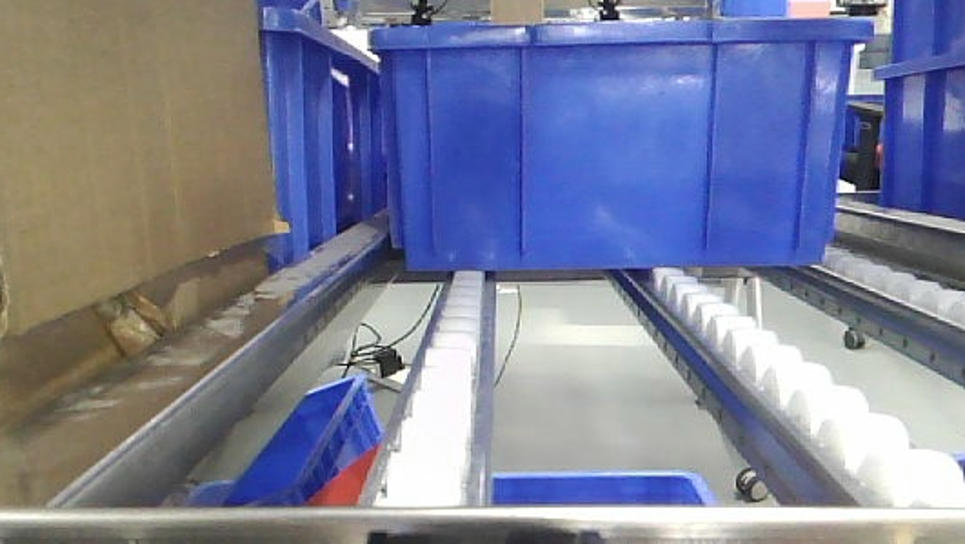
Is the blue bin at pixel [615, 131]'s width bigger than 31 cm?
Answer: No
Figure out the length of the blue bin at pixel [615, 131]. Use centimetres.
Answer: 33.4 cm
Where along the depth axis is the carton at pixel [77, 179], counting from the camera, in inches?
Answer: 12.1 in
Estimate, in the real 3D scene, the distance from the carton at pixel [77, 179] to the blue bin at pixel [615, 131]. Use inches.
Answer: 17.3 in
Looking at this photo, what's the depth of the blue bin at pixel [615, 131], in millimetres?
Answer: 662 mm
